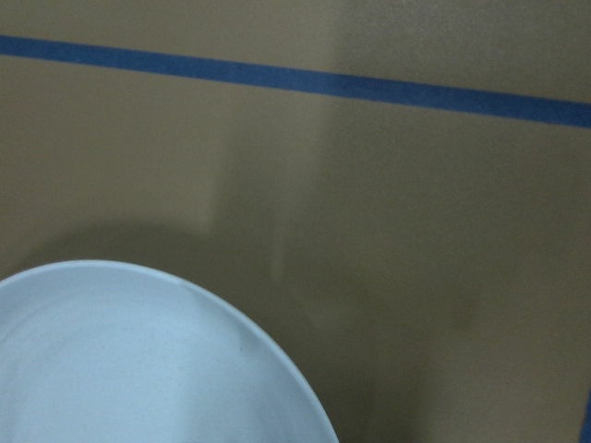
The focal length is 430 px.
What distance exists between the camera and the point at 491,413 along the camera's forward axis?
0.622ft

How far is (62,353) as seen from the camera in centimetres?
21.7

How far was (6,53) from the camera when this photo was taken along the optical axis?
0.219m

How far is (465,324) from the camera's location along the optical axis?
0.189 meters

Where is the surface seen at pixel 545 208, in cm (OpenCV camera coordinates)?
(10.6, -0.5, 18.1)

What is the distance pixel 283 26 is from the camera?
0.640 feet

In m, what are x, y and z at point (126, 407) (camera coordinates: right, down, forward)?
(-0.086, 0.094, 0.215)

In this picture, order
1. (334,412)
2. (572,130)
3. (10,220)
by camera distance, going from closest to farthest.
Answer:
(572,130)
(334,412)
(10,220)

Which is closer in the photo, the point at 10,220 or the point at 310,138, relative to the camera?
the point at 310,138

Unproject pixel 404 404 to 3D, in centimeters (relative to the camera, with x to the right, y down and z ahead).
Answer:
(4.9, 8.5, 19.6)

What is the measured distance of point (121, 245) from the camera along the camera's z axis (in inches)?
8.48

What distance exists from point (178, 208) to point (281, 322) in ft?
0.245

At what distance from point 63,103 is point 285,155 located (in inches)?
4.64

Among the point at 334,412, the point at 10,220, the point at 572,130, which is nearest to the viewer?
the point at 572,130

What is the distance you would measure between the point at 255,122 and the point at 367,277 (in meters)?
0.089

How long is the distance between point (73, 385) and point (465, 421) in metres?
0.193

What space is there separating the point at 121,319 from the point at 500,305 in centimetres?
17.7

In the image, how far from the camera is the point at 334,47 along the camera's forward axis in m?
0.192

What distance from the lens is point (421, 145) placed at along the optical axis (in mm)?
188

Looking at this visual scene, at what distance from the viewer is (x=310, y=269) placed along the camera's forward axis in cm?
20.0

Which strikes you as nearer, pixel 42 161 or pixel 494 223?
pixel 494 223

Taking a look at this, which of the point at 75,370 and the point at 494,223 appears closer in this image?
the point at 494,223

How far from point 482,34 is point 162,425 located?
0.768 ft
